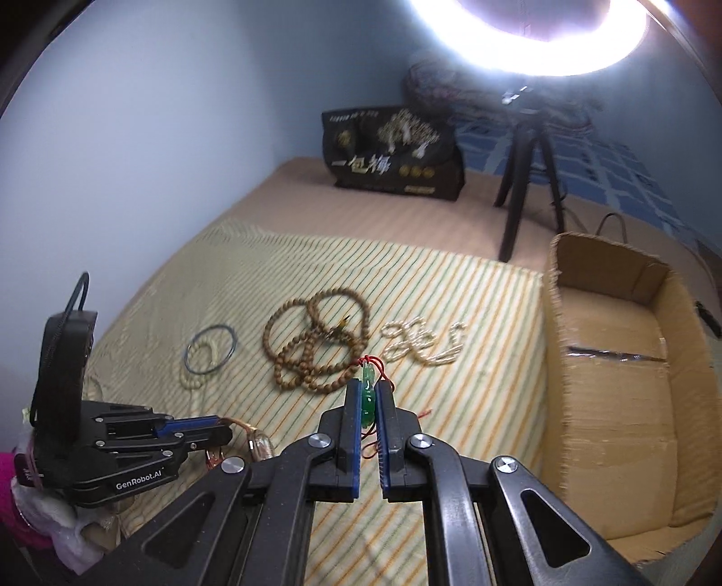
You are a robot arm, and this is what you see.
Say the depth of the point at (354, 109). Answer in mm.
=> 351mm
what is distance between the point at (275, 179) and the point at (286, 458)
Answer in mm.
=> 638mm
In terms of depth, which comes first from the camera: the point at (275, 179) or the point at (408, 170)?
=> The point at (408, 170)
What's the distance from my viewpoint to the point at (223, 254) (mm)?
=> 394mm
